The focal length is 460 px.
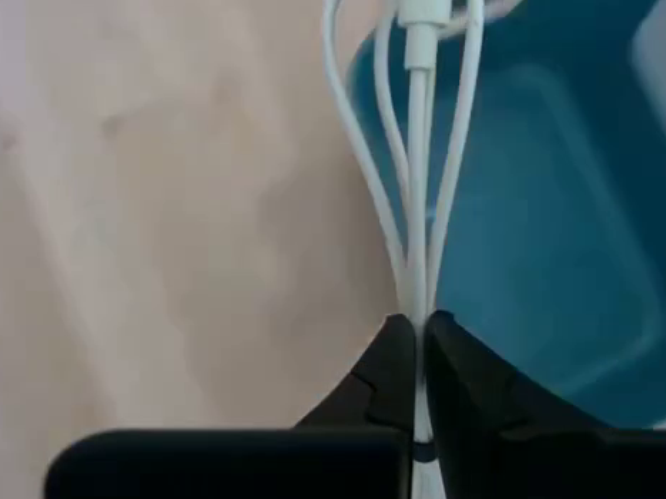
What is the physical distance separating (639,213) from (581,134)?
52mm

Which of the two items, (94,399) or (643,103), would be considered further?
(94,399)

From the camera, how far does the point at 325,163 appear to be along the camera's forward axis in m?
0.251

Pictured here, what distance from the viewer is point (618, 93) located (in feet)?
0.710

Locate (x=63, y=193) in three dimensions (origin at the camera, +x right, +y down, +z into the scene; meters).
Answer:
(-0.139, -0.029, 0.250)

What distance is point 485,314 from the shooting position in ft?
0.772

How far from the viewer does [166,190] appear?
250 millimetres

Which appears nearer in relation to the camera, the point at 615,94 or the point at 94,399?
the point at 615,94

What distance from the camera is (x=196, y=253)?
247 millimetres

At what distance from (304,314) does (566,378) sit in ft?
0.467

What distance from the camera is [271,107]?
25.3 centimetres

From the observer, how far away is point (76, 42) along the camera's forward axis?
256 mm

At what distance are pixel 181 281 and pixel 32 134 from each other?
0.109m

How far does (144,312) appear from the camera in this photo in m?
0.244

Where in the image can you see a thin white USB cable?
[419,164]

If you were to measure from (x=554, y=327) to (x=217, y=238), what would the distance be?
0.605 feet

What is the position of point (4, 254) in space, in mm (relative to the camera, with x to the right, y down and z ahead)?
(-166, 3, 247)
